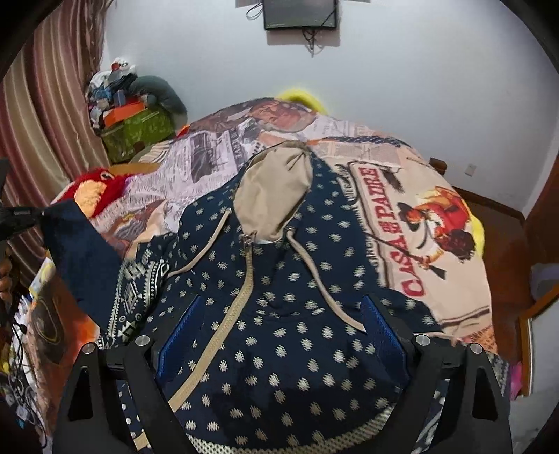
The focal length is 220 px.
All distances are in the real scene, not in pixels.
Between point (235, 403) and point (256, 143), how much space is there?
19.90 inches

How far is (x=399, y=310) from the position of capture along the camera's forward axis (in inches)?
7.21

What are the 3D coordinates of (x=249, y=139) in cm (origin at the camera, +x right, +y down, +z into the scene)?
(-7.7, -23.6, 48.5)

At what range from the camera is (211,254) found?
259 mm

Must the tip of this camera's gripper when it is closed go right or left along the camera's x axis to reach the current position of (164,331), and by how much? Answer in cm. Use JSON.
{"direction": "left", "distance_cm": 5.1}

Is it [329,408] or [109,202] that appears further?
[109,202]

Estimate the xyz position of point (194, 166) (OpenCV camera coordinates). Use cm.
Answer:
(-21.1, -16.8, 47.1)

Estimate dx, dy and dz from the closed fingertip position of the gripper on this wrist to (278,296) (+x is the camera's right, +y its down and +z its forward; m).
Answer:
(-0.004, 0.028, 0.093)

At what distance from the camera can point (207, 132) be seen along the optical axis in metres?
0.52

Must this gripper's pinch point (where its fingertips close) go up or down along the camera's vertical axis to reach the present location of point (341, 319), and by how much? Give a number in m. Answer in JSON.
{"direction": "down", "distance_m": 0.047}

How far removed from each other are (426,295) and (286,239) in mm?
185

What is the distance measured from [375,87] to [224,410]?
4.695 feet

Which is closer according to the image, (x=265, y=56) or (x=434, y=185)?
(x=434, y=185)

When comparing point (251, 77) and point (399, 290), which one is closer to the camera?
point (399, 290)

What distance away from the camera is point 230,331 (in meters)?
0.21

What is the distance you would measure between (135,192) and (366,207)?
0.49m

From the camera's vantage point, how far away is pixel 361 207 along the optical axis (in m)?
0.30

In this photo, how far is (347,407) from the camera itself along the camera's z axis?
139mm

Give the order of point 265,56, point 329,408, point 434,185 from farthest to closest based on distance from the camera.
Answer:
point 265,56, point 434,185, point 329,408

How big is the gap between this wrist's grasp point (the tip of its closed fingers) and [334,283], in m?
0.10

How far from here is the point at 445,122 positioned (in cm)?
91.4

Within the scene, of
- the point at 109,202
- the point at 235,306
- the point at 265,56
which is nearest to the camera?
the point at 235,306

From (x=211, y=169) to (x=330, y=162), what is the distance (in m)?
0.27

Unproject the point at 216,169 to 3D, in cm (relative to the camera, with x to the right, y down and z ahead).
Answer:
(-15.0, -15.2, 46.1)

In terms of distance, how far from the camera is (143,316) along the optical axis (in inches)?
9.78

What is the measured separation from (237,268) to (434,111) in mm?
1425

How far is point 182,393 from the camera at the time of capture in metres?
0.16
